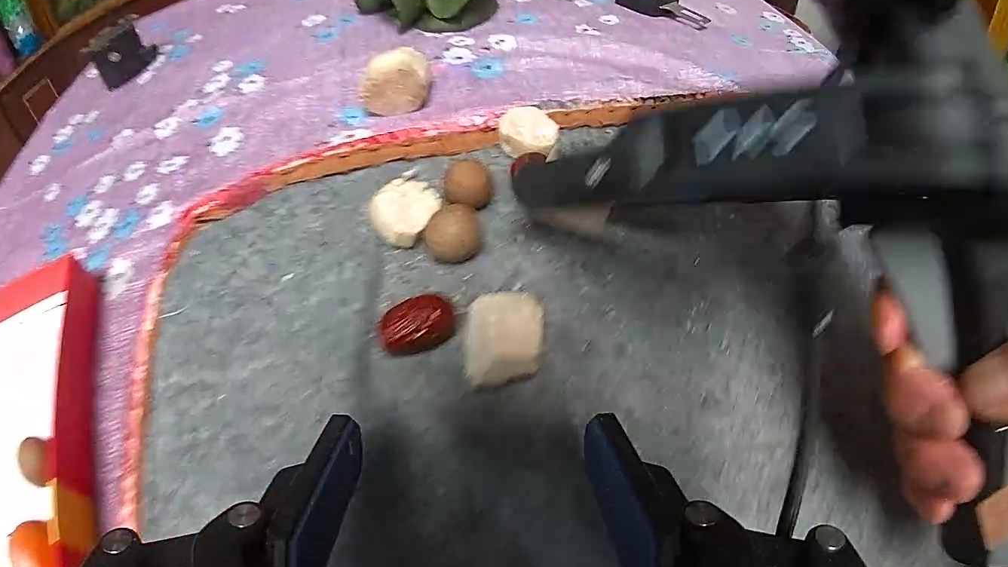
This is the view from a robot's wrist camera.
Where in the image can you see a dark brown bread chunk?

Not in view.

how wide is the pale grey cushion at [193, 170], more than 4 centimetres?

Not in the image.

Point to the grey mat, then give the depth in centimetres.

[465, 563], 12 centimetres

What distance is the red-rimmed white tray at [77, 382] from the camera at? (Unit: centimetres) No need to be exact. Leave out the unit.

15

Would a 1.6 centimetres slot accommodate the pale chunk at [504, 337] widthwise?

No.

